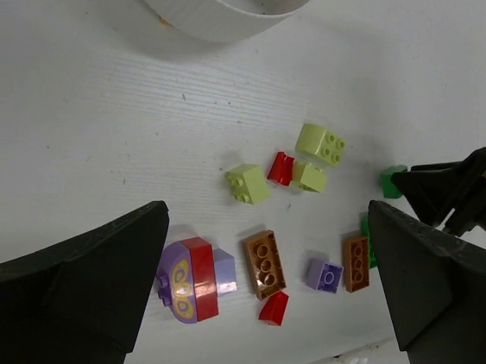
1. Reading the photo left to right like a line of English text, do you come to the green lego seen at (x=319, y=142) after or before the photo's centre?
after
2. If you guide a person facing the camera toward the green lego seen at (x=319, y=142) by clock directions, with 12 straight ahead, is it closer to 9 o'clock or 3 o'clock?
9 o'clock
